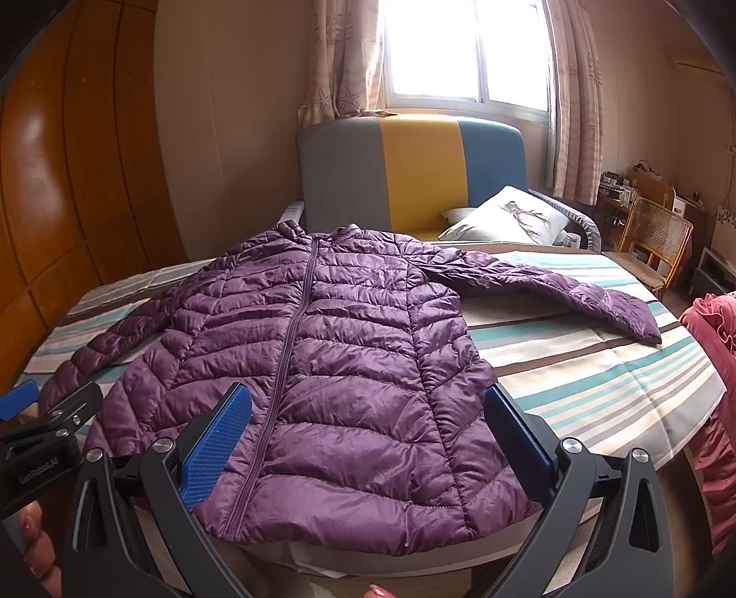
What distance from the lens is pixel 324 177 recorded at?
116.5cm

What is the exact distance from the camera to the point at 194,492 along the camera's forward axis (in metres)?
0.061

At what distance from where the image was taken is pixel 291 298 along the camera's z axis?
1.320 feet

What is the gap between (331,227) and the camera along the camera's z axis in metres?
1.242

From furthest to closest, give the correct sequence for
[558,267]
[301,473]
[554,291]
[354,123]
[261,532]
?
[354,123], [558,267], [554,291], [301,473], [261,532]

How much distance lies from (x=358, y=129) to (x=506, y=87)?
3.467ft

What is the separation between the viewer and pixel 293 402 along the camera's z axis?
0.782 feet

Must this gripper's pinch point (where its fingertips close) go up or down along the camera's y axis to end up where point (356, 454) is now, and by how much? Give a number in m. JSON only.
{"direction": "down", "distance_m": 0.072}

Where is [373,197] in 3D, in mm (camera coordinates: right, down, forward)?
(19, -481, 1205)

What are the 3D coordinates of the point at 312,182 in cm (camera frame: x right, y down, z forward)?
(-25.0, -54.9, 116.9)

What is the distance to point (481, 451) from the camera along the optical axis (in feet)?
0.622

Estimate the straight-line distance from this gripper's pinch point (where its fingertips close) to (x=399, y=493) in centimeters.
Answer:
10.5

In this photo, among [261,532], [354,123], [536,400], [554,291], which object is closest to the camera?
[261,532]

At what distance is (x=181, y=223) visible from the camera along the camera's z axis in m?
1.512

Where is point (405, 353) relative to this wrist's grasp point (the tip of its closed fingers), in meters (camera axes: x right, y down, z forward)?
(0.038, 0.014, 0.174)

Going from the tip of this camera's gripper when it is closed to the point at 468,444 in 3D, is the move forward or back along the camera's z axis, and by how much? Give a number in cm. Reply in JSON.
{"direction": "forward", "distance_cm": 6.8}

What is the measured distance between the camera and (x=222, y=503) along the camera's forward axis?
142 mm

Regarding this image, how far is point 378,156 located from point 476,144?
491 mm

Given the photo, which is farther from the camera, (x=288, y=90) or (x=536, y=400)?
(x=288, y=90)

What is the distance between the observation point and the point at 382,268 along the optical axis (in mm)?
476

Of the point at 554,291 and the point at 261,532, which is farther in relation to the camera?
the point at 554,291

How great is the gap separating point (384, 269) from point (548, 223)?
0.807 m

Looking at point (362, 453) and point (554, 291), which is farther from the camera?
point (554, 291)

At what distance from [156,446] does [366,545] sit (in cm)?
13.9

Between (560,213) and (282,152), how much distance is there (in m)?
1.400

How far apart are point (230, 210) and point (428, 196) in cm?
113.3

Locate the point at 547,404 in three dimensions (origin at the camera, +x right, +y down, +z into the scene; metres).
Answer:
(0.192, 0.106, 0.251)
